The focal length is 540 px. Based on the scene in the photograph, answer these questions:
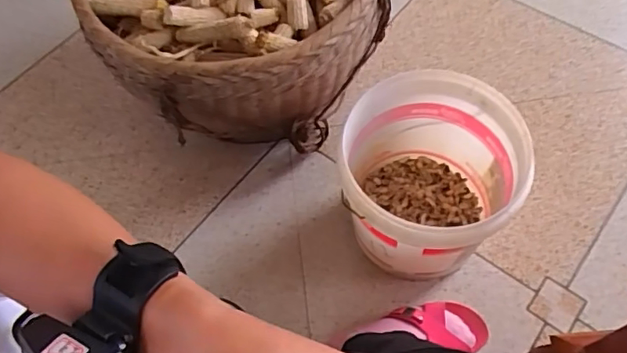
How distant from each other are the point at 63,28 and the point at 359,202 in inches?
35.03

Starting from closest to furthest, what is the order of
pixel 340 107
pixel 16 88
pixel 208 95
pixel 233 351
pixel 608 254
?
pixel 233 351 → pixel 208 95 → pixel 608 254 → pixel 340 107 → pixel 16 88

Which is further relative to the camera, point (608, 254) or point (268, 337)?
point (608, 254)

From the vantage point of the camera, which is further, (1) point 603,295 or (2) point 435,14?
(2) point 435,14

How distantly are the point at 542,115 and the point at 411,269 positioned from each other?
0.452m

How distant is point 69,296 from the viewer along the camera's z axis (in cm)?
30.7

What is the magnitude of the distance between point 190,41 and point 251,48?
0.392 ft

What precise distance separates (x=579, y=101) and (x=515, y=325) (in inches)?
19.14

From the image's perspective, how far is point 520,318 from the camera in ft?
2.829

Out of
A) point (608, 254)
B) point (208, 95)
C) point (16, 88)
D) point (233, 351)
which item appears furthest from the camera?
point (16, 88)

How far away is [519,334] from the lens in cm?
85.3

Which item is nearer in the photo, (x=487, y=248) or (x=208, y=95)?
(x=208, y=95)

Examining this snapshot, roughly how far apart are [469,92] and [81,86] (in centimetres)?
81.3

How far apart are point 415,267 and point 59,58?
2.972 feet

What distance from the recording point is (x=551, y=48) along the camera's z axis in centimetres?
112.6

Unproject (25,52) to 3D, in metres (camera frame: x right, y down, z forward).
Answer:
(-0.659, -0.282, 1.227)

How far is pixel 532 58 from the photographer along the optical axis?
1110 mm

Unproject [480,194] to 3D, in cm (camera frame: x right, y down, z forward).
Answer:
(28.4, 3.1, 91.1)

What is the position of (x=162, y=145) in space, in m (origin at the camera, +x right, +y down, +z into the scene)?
(-0.297, -0.061, 1.055)

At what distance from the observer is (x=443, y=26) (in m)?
1.167

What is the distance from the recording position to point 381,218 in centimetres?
70.4

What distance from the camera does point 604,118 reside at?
1.045m

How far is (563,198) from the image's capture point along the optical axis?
0.962 m
